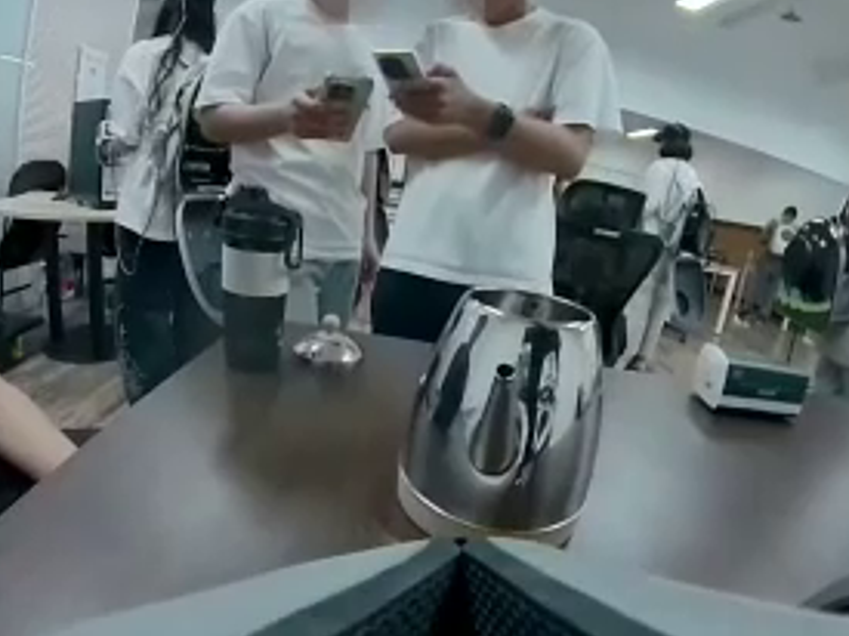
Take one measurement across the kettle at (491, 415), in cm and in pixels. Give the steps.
Real span: about 13.6 cm
Edge pixels: (419, 401), (597, 437)
Span in pixels = sqrt((597 - 419)^2 + (437 - 401)^2) = 182 px
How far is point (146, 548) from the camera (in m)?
0.258
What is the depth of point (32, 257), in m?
2.050
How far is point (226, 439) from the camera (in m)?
0.399
